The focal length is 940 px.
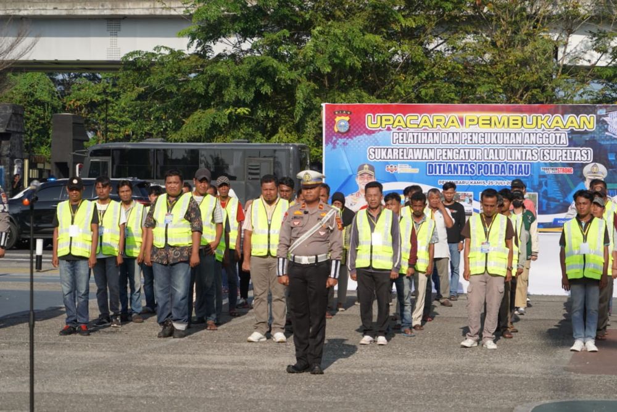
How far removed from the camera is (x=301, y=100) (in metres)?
27.7

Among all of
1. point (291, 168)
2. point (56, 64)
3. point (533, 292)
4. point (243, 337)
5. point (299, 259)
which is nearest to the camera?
point (299, 259)

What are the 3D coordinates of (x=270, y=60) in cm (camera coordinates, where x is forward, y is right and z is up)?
(2783, -112, 431)

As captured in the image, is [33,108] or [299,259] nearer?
[299,259]

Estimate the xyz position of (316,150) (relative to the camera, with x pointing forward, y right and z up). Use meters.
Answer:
(29.67, 0.26, 1.76)

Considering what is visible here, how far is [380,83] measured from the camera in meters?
30.5

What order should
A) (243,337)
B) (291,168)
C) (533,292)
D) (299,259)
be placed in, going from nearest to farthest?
(299,259) → (243,337) → (533,292) → (291,168)

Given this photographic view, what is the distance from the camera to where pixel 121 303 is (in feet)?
40.8

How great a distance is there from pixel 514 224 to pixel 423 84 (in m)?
18.3

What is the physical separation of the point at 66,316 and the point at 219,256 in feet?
6.93

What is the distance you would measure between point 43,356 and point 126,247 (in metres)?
2.96

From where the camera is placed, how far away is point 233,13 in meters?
29.0

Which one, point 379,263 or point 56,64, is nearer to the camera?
point 379,263

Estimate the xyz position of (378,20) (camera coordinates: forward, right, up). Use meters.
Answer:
(30.08, 2.23, 5.92)

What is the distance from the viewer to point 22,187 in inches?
1315

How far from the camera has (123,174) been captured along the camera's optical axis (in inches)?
1157

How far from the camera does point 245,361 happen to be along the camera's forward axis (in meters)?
9.61

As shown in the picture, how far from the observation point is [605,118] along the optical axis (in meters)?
18.5

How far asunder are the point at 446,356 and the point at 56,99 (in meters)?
45.1

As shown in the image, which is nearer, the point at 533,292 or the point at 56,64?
the point at 533,292

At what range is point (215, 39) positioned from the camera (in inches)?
1179

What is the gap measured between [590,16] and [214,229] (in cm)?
2239

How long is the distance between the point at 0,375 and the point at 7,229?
278 cm
